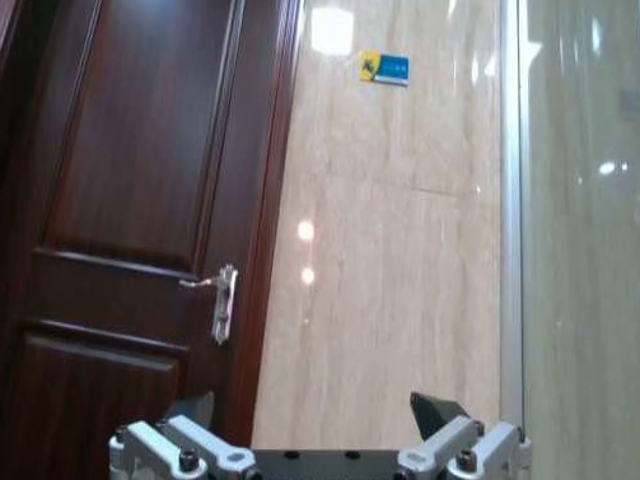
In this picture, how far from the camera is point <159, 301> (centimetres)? 101.1 centimetres.
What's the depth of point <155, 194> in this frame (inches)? 43.0 inches.
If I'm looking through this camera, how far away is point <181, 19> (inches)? 48.6 inches.
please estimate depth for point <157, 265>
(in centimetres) 103.7 centimetres.
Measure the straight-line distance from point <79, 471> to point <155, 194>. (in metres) 0.546 metres.
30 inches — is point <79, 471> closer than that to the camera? No.
